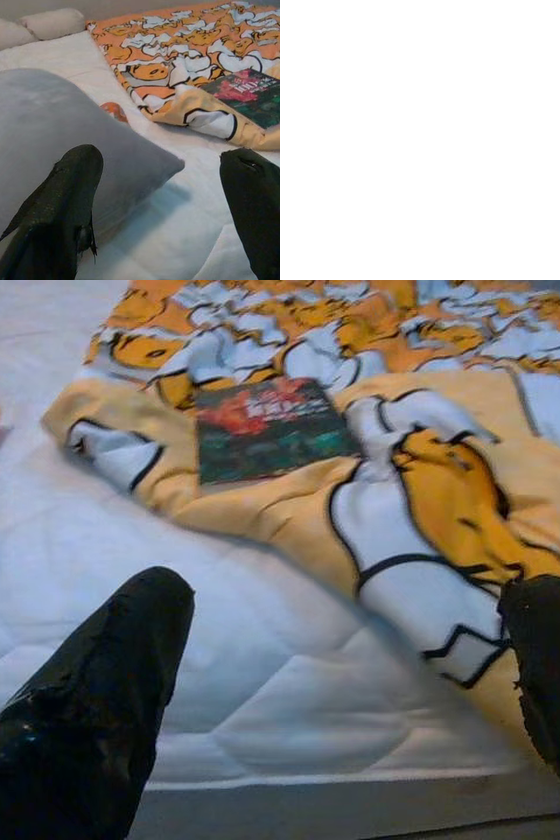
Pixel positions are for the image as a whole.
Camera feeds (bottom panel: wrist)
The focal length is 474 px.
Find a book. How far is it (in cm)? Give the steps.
Pixel: (271, 429)
Opposite edges: (197, 442), (338, 415)
Apparent size = √((338 − 197)² + (442 − 415)²) = 144 px
Real size ≈ 13.5 cm
Depth = focal length × real size / apparent size = 474 × 13.5 / 144 = 44.4 cm
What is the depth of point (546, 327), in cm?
78.7
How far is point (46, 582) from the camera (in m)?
0.341
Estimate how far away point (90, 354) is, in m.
0.627
